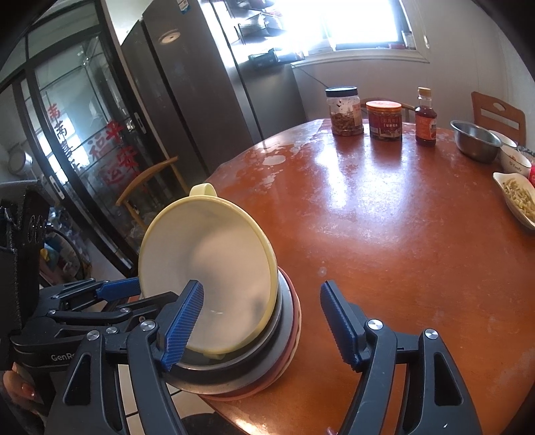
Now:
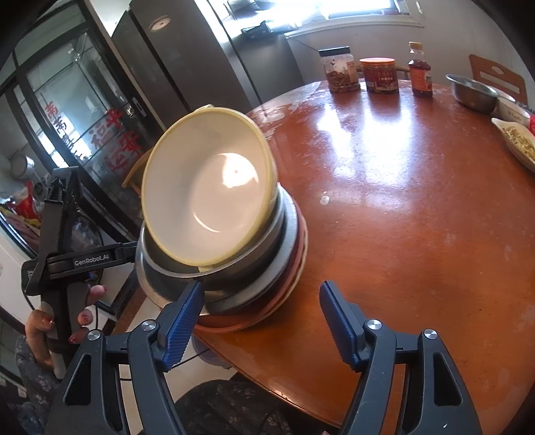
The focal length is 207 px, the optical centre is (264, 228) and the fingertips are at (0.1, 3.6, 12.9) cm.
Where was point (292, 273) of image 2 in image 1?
[287, 353]
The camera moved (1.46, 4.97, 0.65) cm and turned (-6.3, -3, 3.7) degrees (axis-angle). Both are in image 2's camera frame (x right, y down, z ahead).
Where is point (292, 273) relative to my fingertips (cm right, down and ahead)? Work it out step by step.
In image 1: (287, 353)
Lens distortion: too large to triangulate
Estimated depth ≈ 15.0 cm
Right of the camera = (x - centre x) * depth / focal length = (292 - 264) * 15.0 / 207 = 2.0 cm
Down from the camera = (y - centre y) * depth / focal length = (273 - 228) * 15.0 / 207 = 3.3 cm
Offset = (right, down, depth) - fingertips = (2.0, 3.3, 15.0) - (0.1, 3.6, 12.9) = (1.9, -0.3, 2.1) cm
If I closed now, would that point be between the fingertips? no
